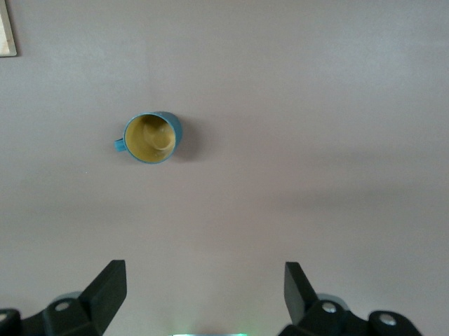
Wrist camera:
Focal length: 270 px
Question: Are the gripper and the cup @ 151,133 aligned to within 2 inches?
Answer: no

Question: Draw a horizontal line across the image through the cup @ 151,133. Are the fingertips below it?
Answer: Yes.

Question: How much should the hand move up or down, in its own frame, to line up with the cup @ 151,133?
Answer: In the tool frame, the vertical correction needed to align with the cup @ 151,133 is 0.086 meters up.

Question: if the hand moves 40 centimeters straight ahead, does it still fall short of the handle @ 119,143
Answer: no

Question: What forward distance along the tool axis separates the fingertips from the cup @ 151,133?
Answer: Approx. 0.365 meters.

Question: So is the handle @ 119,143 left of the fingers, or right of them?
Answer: That's left.

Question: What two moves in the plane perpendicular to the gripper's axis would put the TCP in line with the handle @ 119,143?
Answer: Move 0.166 meters to the left and 0.068 meters up.

